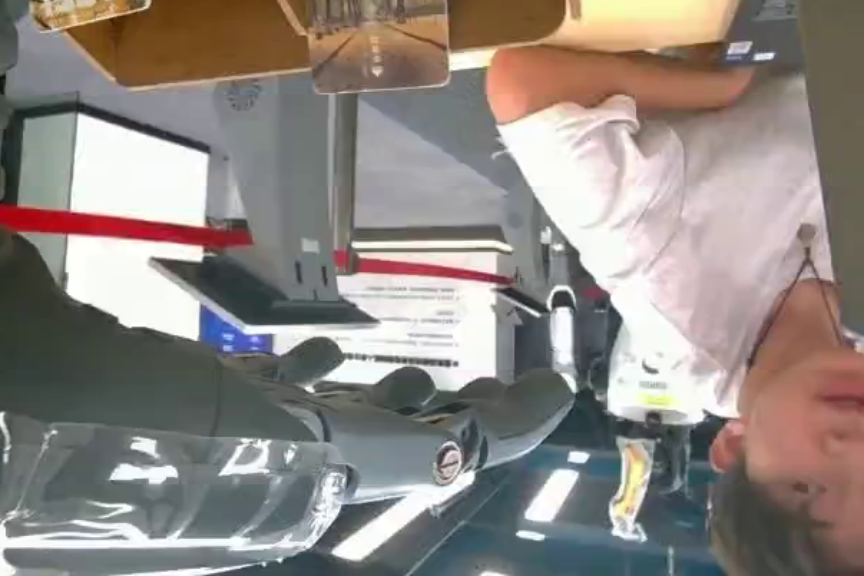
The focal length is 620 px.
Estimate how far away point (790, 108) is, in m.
0.56
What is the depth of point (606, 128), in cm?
53.3
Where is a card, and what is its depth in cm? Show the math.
Position in the image: (378, 13)
Opposite edges: (308, 36), (448, 24)
Size in pixels = sqrt((448 - 308)^2 + (36 - 24)^2) = 141 px
True size ≈ 5.1 cm
Distance from the camera = focal length * true size / size in pixels = 620 * 5.1 / 141 = 22.4 cm
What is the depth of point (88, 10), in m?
0.21
